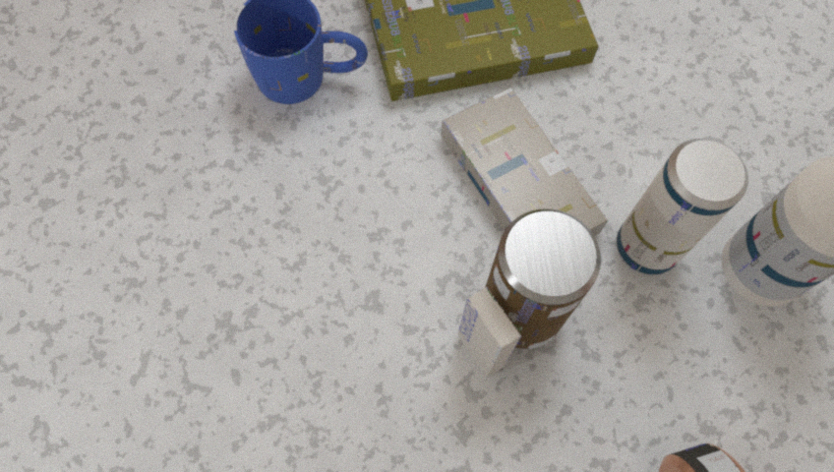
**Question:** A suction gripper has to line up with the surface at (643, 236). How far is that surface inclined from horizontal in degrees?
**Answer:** roughly 90 deg

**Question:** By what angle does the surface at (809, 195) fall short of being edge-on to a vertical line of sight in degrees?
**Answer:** roughly 31 deg

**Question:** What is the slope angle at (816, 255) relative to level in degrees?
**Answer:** roughly 90 deg

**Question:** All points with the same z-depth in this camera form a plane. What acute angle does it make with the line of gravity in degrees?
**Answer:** roughly 67 deg

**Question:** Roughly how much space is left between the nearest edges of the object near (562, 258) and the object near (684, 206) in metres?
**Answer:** roughly 0.060 meters

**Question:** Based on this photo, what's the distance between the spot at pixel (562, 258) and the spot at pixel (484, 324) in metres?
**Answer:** roughly 0.067 meters

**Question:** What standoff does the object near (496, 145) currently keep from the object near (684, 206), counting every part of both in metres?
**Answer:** roughly 0.013 meters

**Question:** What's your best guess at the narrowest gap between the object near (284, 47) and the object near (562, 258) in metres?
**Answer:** roughly 0.214 meters

